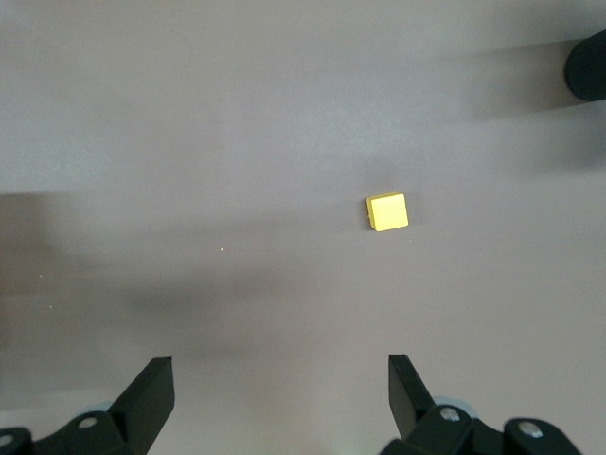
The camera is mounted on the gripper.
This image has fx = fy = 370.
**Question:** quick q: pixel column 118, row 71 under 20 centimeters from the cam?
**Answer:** no

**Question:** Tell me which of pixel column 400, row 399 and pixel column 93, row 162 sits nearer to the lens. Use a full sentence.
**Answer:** Between pixel column 400, row 399 and pixel column 93, row 162, the one that comes first in depth is pixel column 400, row 399.

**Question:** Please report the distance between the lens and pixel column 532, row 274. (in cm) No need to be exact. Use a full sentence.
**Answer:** The camera sees pixel column 532, row 274 at a depth of 60 centimeters.

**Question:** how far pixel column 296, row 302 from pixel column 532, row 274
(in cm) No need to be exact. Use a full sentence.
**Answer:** The direct distance between pixel column 296, row 302 and pixel column 532, row 274 works out to 39 centimeters.

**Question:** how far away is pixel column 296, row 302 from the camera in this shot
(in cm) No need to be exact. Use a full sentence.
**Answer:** The distance between the lens and pixel column 296, row 302 is 61 centimeters.

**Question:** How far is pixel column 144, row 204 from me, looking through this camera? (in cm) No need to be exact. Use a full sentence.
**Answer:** Measured from the camera, pixel column 144, row 204 is 59 centimeters away.

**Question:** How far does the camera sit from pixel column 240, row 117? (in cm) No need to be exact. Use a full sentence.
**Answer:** From the viewpoint of this photo, pixel column 240, row 117 is 57 centimeters away.

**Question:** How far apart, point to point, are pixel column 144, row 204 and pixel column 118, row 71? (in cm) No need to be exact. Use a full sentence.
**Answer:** The distance from pixel column 144, row 204 to pixel column 118, row 71 is 21 centimeters.

